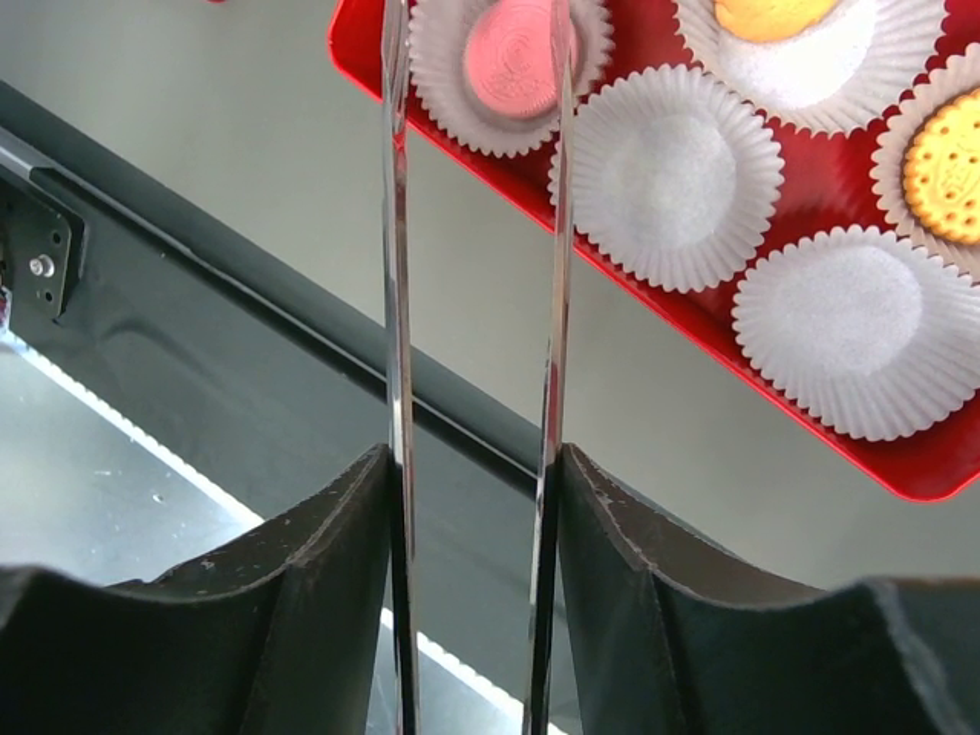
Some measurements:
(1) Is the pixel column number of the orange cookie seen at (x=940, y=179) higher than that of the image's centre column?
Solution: yes
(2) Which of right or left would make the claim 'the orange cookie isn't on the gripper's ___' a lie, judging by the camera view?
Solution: right
